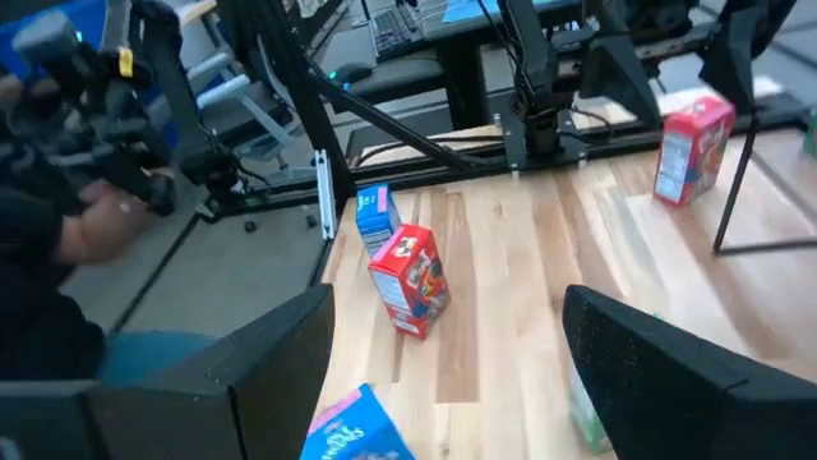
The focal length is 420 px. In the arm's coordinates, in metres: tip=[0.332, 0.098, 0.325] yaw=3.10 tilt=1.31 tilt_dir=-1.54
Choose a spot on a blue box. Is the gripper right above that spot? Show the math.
Blue box: pixel (352, 432)
Going straight down, the gripper lands: below the image
Offset right in the image ≈ -0.112 m
Offset up in the image ≈ 0.084 m
Image right, in the arm's axes = (cos(yaw), sin(yaw)) = (cos(3.10), sin(3.10)) = (-0.999, 0.042)
Image up, in the arm's axes = (-sin(yaw), cos(yaw)) = (-0.042, -0.999)
Move = offset right · image right + offset up · image up = -0.112 · (-0.999, 0.042) + 0.084 · (-0.042, -0.999) = (0.108, -0.089) m
New position = tip + move = (0.332, 0.098) + (0.108, -0.089) = (0.440, 0.009) m
Distance to move = √(0.108² + (-0.089)²) = 0.140 m
Lined up (within 0.02 m)? 0.140 ≥ 0.02, so no
